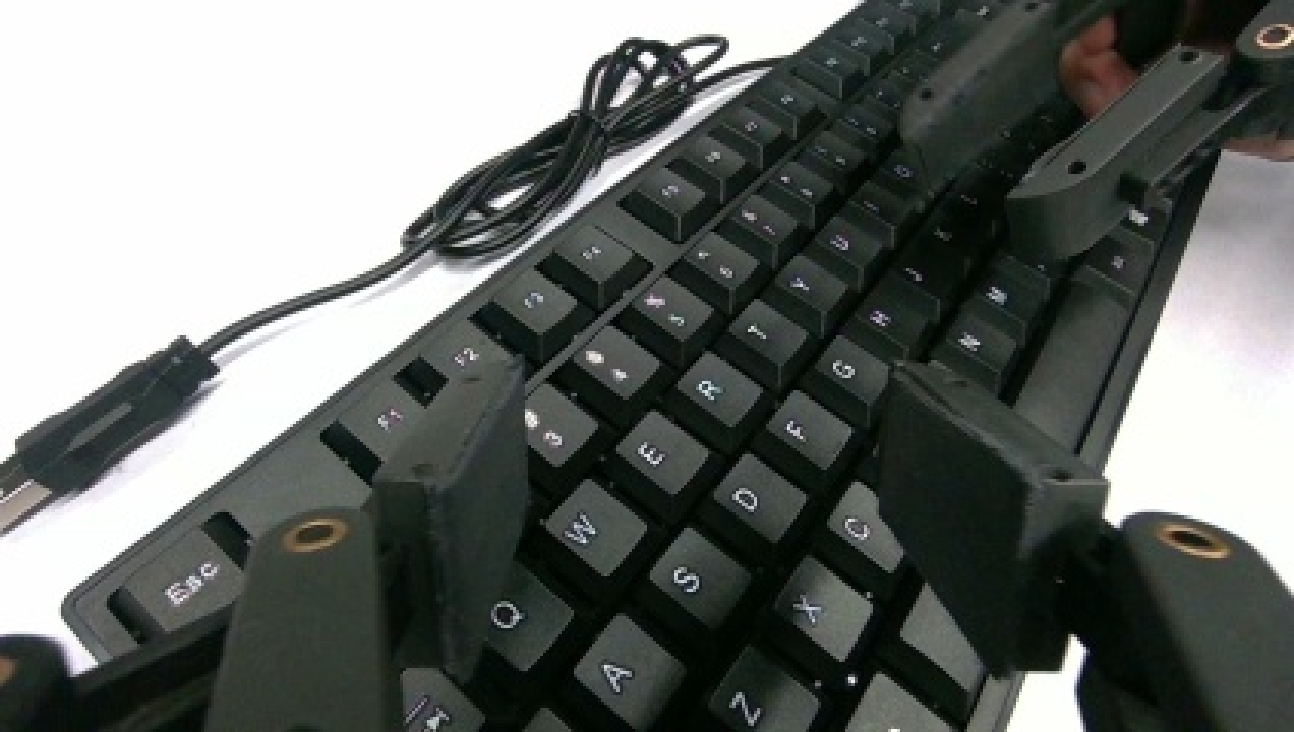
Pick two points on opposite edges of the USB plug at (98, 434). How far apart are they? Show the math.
Real span ≈ 1.3 cm
Edge pixels: (78, 402), (114, 459)
Span in pixels = √((114 − 78)² + (459 − 402)²) = 67 px
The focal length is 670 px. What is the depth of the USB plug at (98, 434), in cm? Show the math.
Depth = focal length × real span ÷ span in pixels = 670 × 1.3 ÷ 67 = 13.0 cm
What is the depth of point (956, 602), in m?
0.079
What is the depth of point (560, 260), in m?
0.147
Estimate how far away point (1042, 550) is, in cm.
6.7
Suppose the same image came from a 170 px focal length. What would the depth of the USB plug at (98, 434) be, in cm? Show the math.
Depth = focal length × real span ÷ span in pixels = 170 × 1.3 ÷ 67 = 3.3 cm
